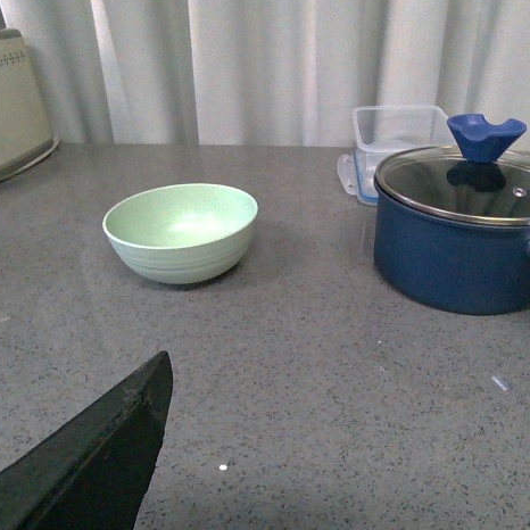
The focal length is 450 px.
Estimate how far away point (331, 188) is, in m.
0.607
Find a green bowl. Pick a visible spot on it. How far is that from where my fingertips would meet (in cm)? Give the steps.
Where the fingertips would meet: pixel (347, 364), depth: about 10.0 cm
Green bowl: pixel (180, 231), depth: about 46.2 cm
Forward = object depth - fingertip depth = 46.2 - 10.0 = 36.2 cm
Right of the fingertips: about -14.2 cm
Down from the fingertips: about -5.4 cm
Distance = sqrt(forward^2 + right^2 + down^2) = sqrt(36.2^2 + (-14.2)^2 + (-5.4)^2) = 39.3 cm
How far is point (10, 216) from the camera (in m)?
0.532
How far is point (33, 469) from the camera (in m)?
0.065
